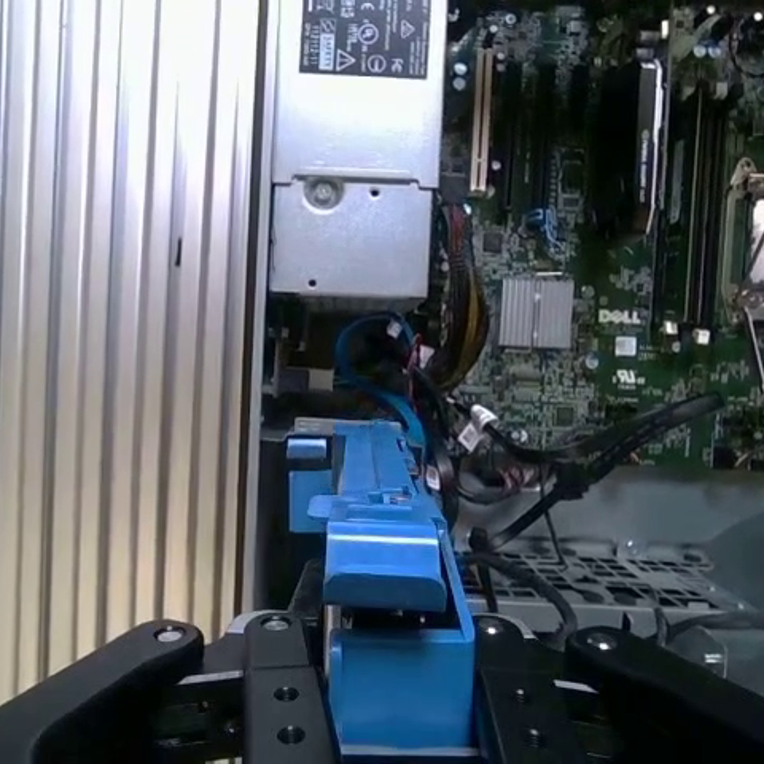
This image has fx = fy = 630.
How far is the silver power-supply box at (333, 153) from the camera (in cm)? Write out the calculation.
Actual span ≈ 6.4 cm
Edge pixels: (275, 153), (439, 154)
Span in the image = √((439 - 275)² + (154 - 153)²) = 164 px
Depth = focal length × actual span / span in the image = 630 × 6.4 / 164 = 24.6 cm
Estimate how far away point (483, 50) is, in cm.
36.8
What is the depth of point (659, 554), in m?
0.41
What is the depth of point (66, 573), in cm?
41.8
